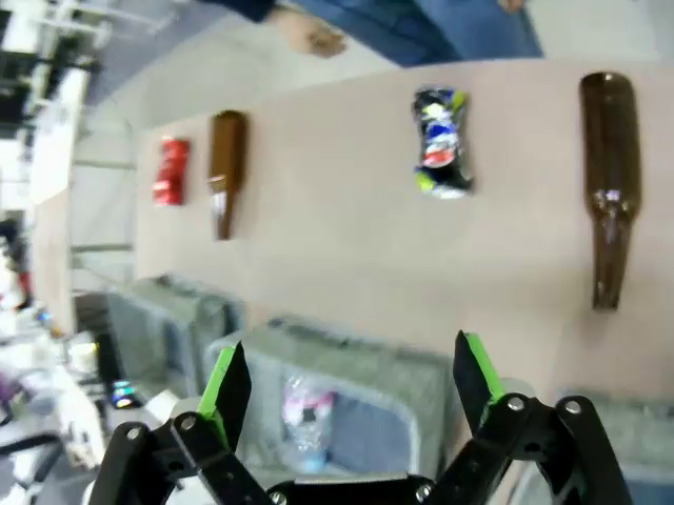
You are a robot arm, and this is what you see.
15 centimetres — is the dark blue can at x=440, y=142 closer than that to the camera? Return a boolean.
False
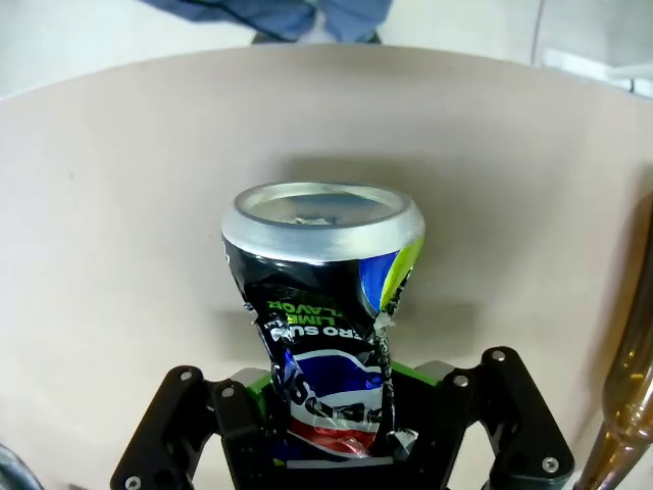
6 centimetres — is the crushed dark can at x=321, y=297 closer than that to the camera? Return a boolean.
False
